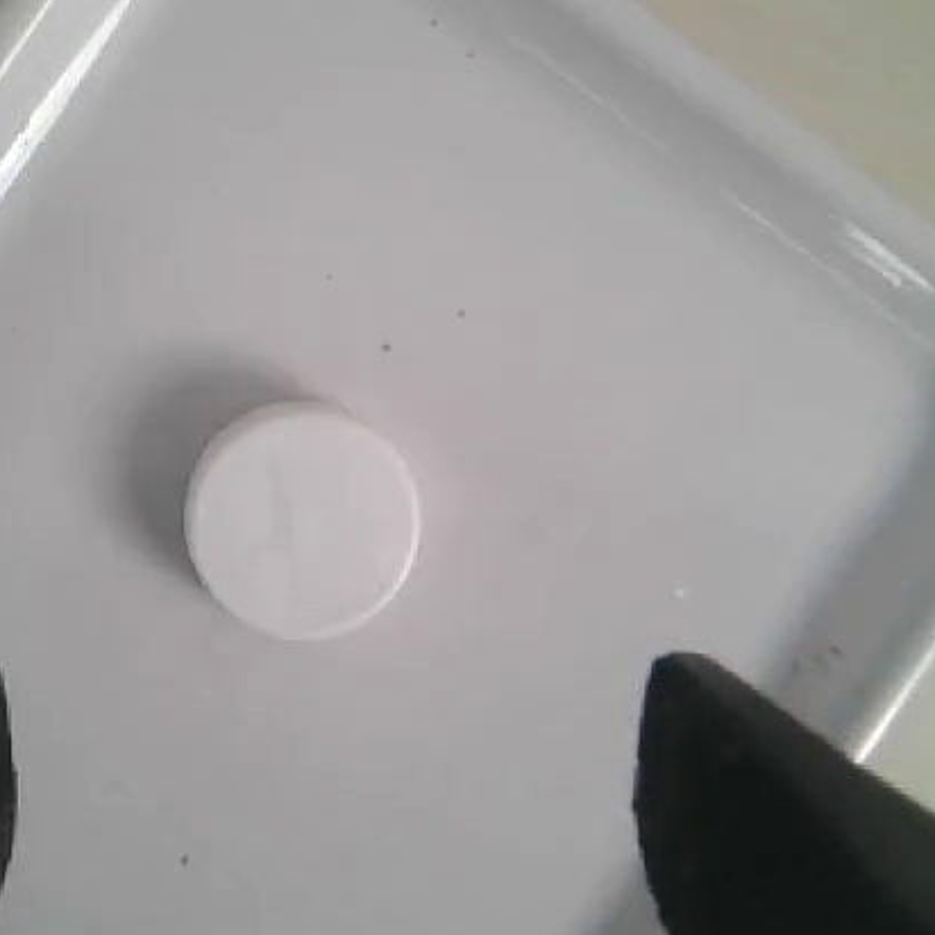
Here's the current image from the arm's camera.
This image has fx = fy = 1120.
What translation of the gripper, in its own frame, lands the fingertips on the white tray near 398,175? Right by 1.3 centimeters / up by 4.7 centimeters / forward by 9.3 centimeters.
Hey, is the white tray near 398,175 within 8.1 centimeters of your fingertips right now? No.
